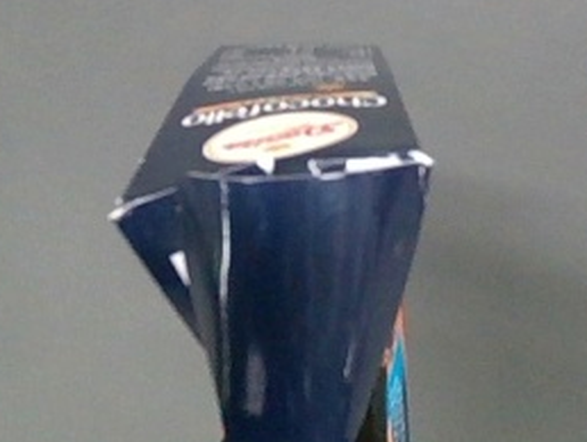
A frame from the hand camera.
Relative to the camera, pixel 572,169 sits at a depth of 44.5 cm.
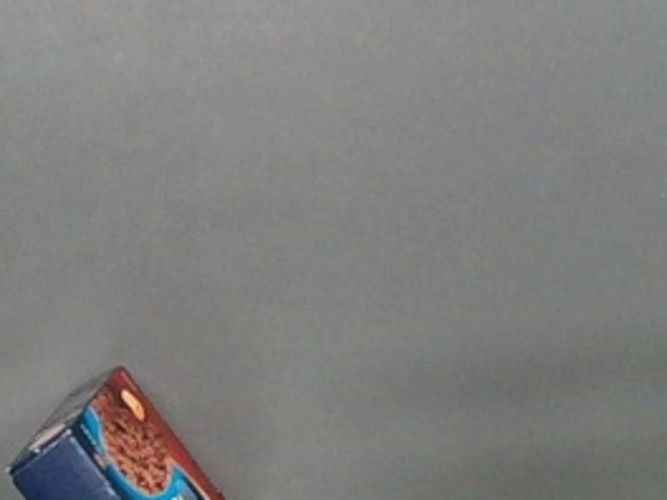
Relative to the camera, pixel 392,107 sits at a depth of 57.4 cm.
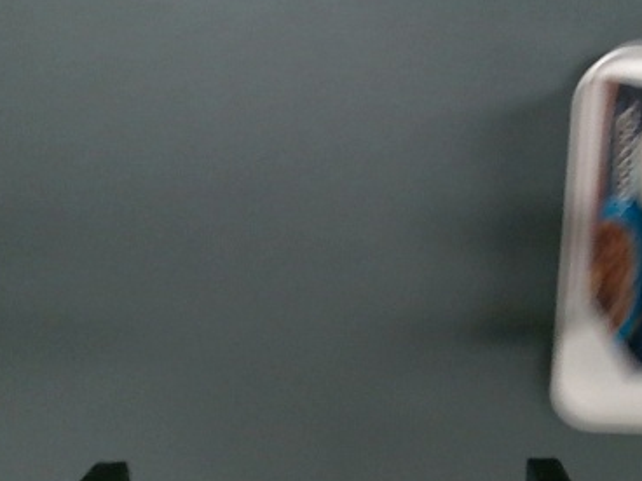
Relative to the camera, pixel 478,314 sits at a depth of 45.8 cm.
